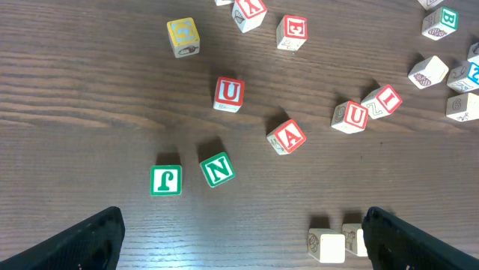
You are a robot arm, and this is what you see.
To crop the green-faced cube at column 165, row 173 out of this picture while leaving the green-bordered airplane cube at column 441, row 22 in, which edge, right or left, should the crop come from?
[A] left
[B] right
A
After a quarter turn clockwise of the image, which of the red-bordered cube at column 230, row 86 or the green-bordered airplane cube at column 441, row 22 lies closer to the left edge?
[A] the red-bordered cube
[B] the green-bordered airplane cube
A
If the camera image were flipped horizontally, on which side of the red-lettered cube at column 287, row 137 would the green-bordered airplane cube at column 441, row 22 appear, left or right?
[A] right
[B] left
B
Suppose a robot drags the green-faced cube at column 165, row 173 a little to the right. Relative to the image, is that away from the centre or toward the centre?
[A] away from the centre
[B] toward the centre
B
